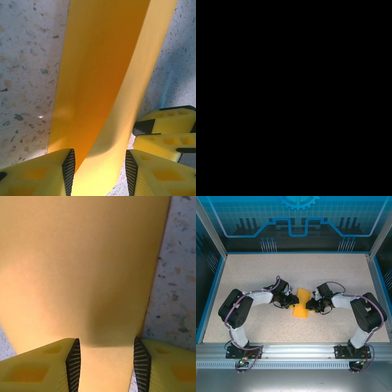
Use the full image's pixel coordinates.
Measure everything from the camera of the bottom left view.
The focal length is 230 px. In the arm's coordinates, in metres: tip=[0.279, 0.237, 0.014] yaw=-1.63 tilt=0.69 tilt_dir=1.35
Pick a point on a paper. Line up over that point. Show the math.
Paper: at (62, 207)
Where the gripper would land: (118, 341)
Offset right in the image ≈ -0.022 m
Offset up in the image ≈ 0.054 m
Image right, in the arm's axes = (cos(yaw), sin(yaw)) = (cos(-1.63), sin(-1.63)) = (-0.059, -0.998)
Image up, in the arm's axes = (-sin(yaw), cos(yaw)) = (0.998, -0.059)
Move = offset right * image right + offset up * image up = -0.022 * (-0.059, -0.998) + 0.054 * (0.998, -0.059) = (0.055, 0.019) m
Goal = tip + move = (0.279, 0.237) + (0.055, 0.019) = (0.334, 0.256) m
Distance to move = sqrt(0.055^2 + 0.019^2) = 0.058 m
Lined up to begin with (within 0.02 m)? 0.058 >= 0.02, so no
